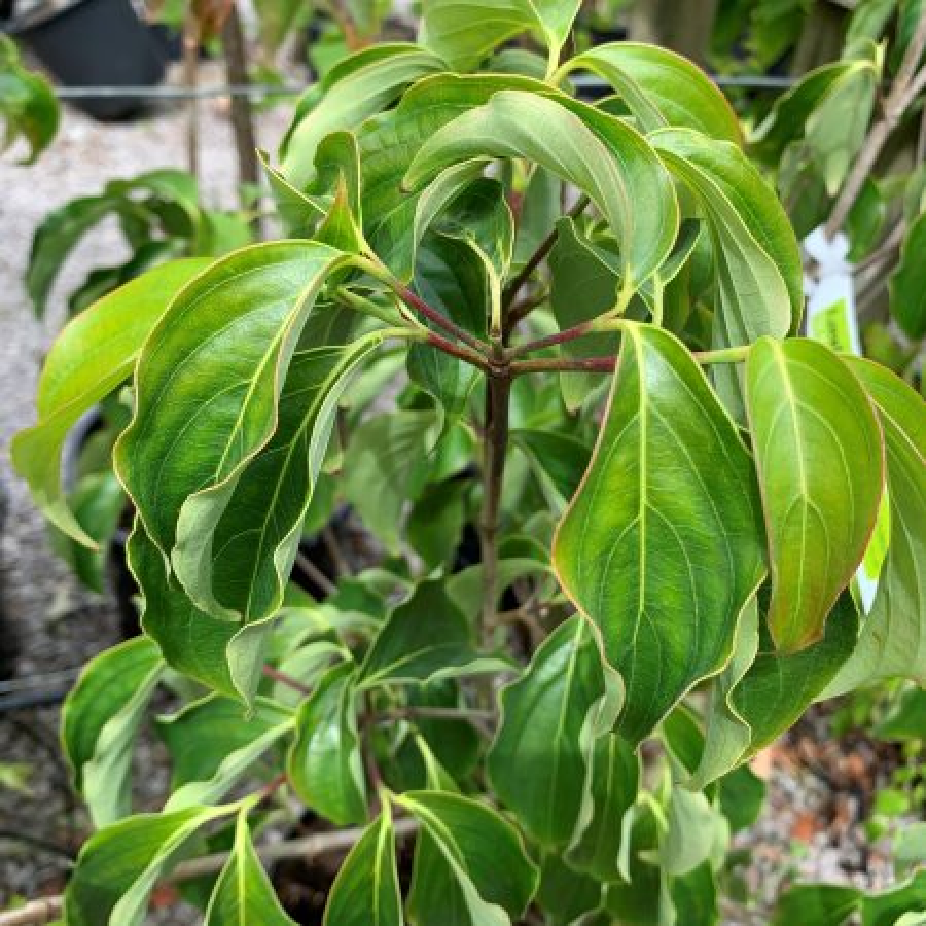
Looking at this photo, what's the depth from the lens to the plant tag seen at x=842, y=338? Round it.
Roughly 20 inches

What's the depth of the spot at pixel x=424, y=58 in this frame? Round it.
Roughly 17 inches

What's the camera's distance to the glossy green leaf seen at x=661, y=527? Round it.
Roughly 14 inches

